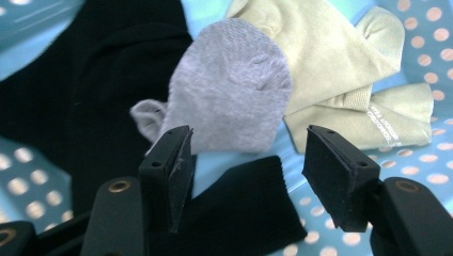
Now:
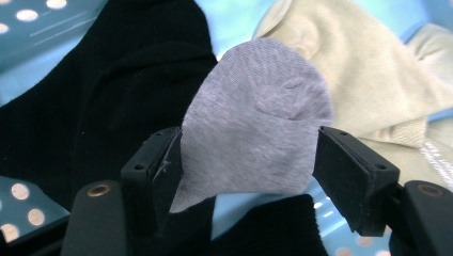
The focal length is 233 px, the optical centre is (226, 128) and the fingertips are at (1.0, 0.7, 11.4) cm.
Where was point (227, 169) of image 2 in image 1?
[206, 130]
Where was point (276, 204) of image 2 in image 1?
[249, 165]
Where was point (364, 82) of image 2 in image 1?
[319, 56]
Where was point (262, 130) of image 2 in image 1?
[235, 97]
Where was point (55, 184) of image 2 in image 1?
[53, 148]
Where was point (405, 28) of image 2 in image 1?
[356, 11]
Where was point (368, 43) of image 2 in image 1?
[322, 22]
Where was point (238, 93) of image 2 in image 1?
[214, 66]
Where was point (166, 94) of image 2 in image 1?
[148, 68]
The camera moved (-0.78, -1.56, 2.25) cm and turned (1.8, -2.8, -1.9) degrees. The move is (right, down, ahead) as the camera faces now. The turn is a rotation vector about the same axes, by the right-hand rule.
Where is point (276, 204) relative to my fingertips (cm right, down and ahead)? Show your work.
Same point in image 1: (249, 165)
Lens distortion: small
Corrected for the turn = (249, 165) rotated by (-1.8, 2.8, 1.9) degrees = (259, 174)
Shift in y = 174 - 204 = -30 px
Pixels from centre = 174 - 128 = 46 px
Depth = (focal length * move down - pixels from centre * move ahead) / shift = (233 * (-1.56) - 46 * 2.25) / (-30) = (-363.48 - 103.5) / (-30) = -466.98 / (-30) = 15.6 cm
Right of the camera = (x - centre x) * depth / focal length = (276 - 226) * 15.6 / 233 = 3.3 cm
Down from the camera = (y - centre y) * depth / focal length = (204 - 128) * 15.6 / 233 = 5.1 cm
Offset = (right, down, depth) - fingertips = (3.3, 5.1, 15.6) - (1.0, 0.7, 11.4) = (2.3, 4.4, 4.2) cm
Between the fingers? no
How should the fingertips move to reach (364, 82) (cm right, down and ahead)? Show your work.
Same point in image 1: (319, 56)
Lens distortion: small
Corrected for the turn = (319, 56) rotated by (-1.8, 2.8, 1.9) degrees = (334, 66)
Shift in x = 334 - 364 = -30 px
Pixels from centre = 334 - 226 = 108 px
Depth = (focal length * move right - pixels from centre * move ahead) / shift = (233 * (-0.78) - 108 * 2.25) / (-30) = (-181.74 - 243) / (-30) = -424.74 / (-30) = 14.2 cm
Right of the camera = (x - centre x) * depth / focal length = (364 - 226) * 14.2 / 233 = 8.4 cm
Down from the camera = (y - centre y) * depth / focal length = (82 - 128) * 14.2 / 233 = -2.8 cm
Offset = (right, down, depth) - fingertips = (8.4, -2.8, 14.2) - (1.0, 0.7, 11.4) = (7.4, -3.5, 2.8) cm
Between the fingers? no
